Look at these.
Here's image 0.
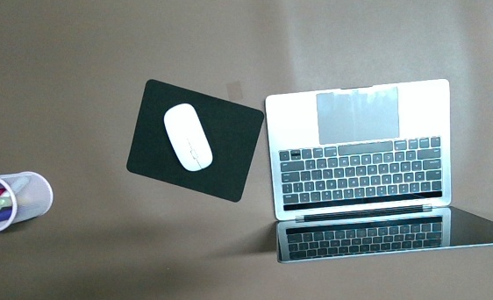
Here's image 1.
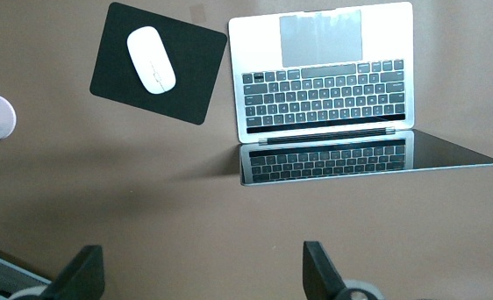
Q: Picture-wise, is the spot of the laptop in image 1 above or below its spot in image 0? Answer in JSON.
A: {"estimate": "above"}
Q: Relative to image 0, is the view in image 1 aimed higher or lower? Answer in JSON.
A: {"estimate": "lower"}
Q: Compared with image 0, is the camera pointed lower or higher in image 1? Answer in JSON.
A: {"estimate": "lower"}
